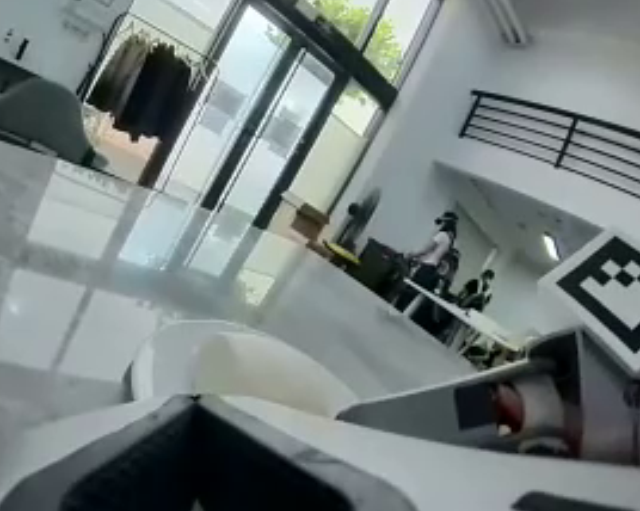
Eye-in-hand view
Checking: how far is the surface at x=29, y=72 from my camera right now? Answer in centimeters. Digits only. 187.2
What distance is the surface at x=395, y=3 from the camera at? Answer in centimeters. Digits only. 431.9
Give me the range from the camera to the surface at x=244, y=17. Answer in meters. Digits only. 3.224
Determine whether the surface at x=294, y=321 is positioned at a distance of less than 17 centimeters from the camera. Nope.
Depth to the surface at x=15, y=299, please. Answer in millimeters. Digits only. 148
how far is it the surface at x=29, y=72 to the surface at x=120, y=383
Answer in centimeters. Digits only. 297.2
